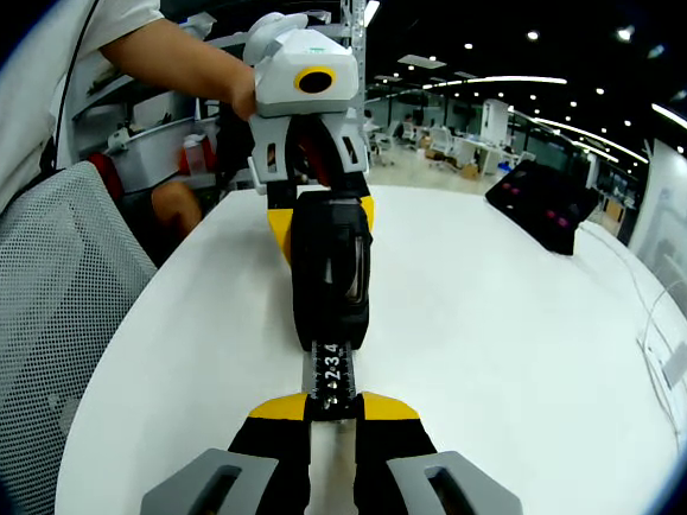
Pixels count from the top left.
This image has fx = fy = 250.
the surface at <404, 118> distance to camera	4.946 m
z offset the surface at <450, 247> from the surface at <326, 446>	0.179 m
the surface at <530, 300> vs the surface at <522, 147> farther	the surface at <522, 147>
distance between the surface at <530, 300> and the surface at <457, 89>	6.140 m
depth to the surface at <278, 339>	0.162 m
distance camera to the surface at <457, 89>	4.326 m
